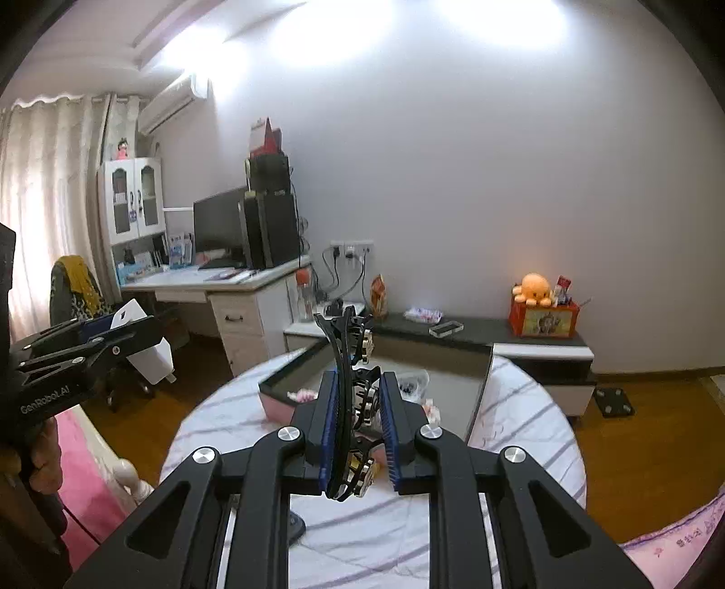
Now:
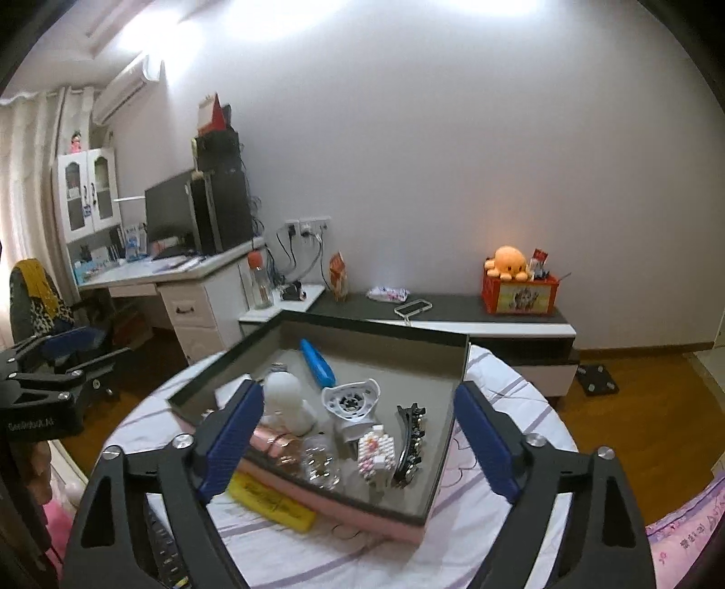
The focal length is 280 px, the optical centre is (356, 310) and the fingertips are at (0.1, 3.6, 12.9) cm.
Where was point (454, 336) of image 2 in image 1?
[481, 348]
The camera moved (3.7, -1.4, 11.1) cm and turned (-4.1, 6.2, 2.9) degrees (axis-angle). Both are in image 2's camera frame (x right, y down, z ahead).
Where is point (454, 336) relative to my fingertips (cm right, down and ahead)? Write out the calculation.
Same point in image 1: (481, 348)
Lens distortion: too large to triangulate
Depth by eye ~ 32.6 cm
Right of the camera ~ 11.9 cm
Down from the camera ~ 3.2 cm
From the fingertips = (right, down, depth) - fingertips = (11.9, 3.2, 32.6) - (0.1, 3.6, 12.9) = (11.8, -0.4, 19.7) cm
Would closing now pinch that exact spot? no
